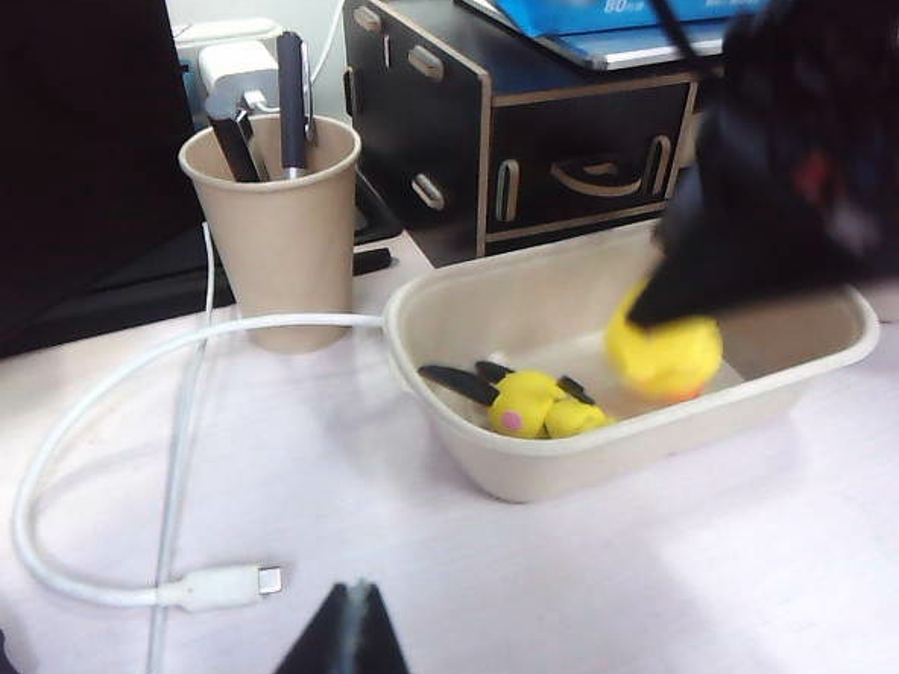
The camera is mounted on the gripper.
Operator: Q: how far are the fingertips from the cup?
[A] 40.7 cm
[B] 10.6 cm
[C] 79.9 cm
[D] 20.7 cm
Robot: [D] 20.7 cm
